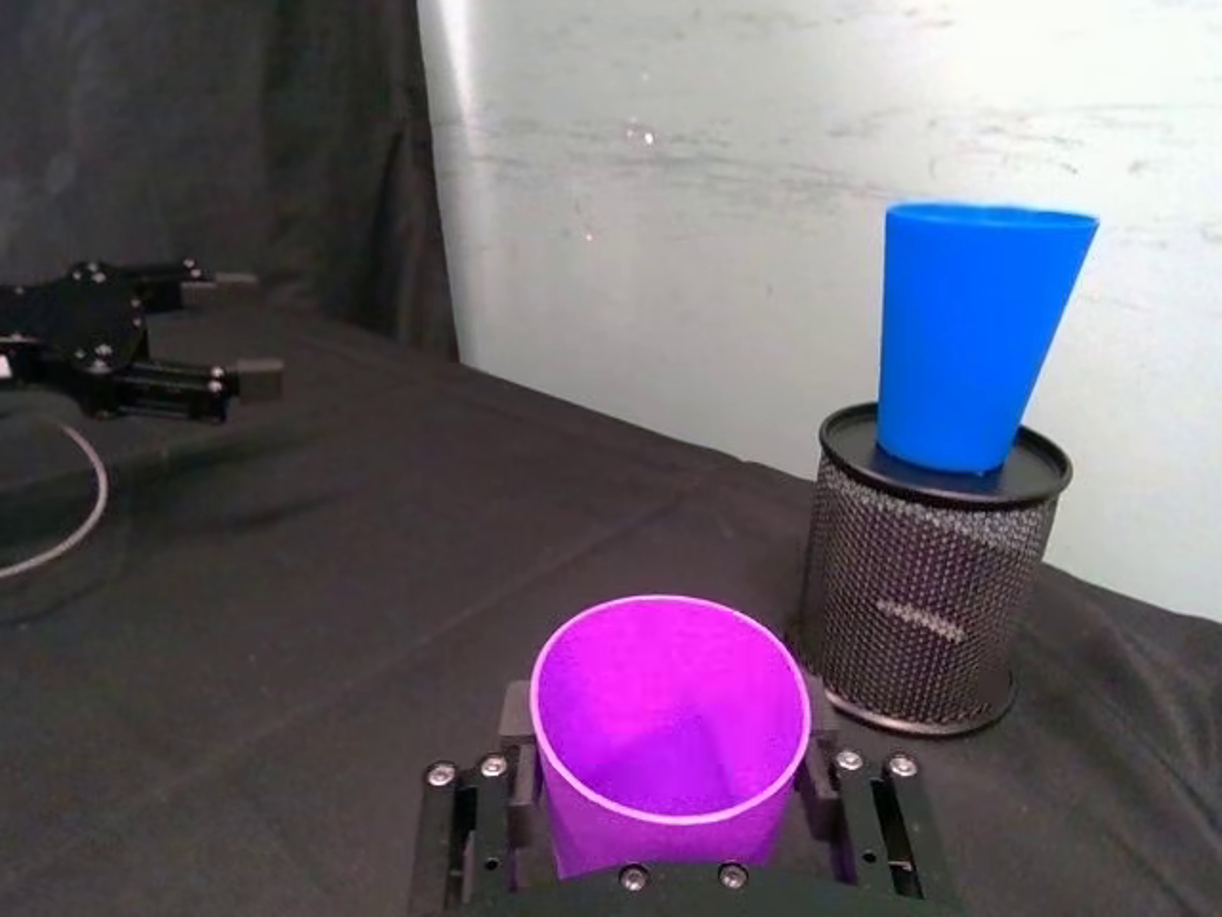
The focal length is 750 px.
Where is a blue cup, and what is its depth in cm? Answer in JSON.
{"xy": [978, 277], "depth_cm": 22.1}
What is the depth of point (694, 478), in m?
0.457
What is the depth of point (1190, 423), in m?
0.563
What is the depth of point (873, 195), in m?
0.666
